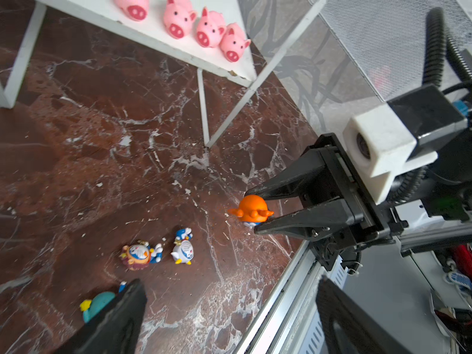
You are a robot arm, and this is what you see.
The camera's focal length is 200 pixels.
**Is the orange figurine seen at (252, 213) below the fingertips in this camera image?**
No

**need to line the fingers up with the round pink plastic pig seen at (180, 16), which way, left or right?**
Left

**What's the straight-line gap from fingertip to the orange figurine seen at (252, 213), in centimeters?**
About 8.3 centimeters

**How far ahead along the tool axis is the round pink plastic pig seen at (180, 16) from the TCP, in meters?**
About 0.198 meters

